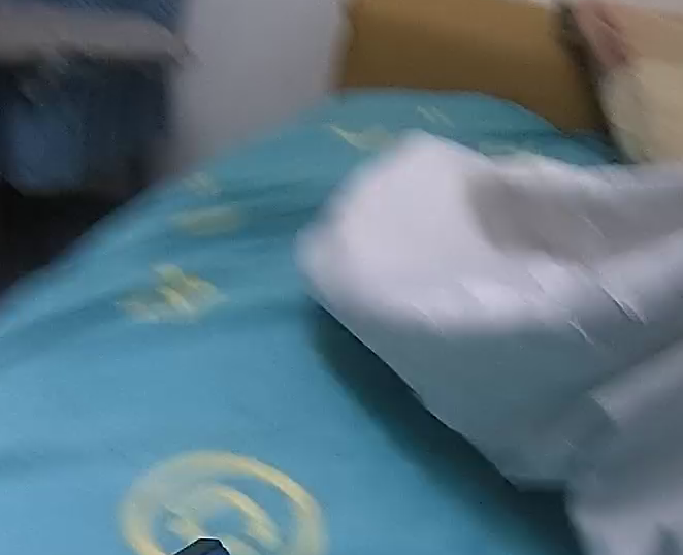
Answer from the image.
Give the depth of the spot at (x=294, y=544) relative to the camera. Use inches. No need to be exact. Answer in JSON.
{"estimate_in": 11}

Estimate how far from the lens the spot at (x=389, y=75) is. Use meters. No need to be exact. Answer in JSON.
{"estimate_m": 1.13}

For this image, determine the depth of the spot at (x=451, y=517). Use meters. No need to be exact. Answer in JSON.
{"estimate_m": 0.31}

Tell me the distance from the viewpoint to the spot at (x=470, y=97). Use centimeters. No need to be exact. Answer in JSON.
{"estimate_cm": 107}

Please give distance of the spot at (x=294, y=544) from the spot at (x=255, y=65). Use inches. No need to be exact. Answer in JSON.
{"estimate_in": 46}

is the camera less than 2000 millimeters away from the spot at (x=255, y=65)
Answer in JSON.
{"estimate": true}

